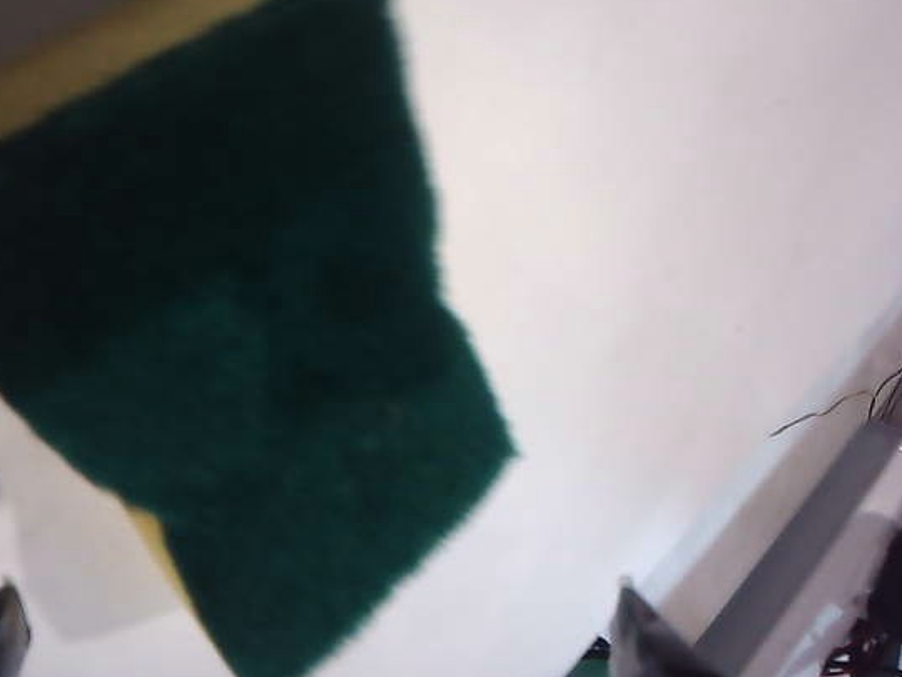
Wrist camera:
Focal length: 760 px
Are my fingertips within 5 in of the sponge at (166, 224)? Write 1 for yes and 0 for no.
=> 1
